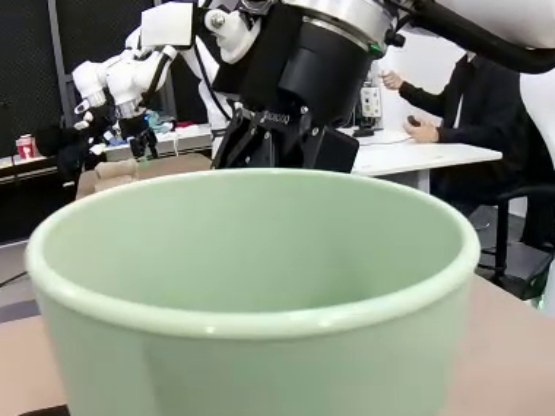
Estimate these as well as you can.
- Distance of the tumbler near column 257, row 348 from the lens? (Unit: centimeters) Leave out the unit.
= 6.0
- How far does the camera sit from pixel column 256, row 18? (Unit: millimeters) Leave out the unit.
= 312
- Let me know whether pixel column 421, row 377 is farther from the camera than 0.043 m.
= yes
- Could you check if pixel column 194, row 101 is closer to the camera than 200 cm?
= no
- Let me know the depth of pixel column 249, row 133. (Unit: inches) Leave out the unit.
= 14.5
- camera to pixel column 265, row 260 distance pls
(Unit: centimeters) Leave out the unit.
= 13.5
